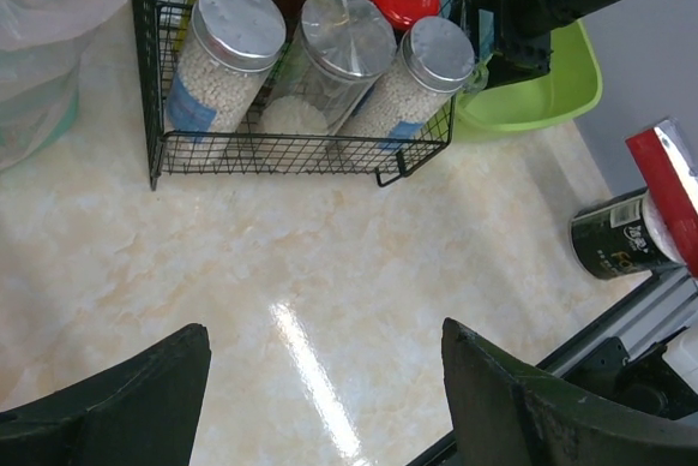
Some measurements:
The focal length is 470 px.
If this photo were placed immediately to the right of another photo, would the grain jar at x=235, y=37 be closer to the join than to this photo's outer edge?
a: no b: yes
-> b
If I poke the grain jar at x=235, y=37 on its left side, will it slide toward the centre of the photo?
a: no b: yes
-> b
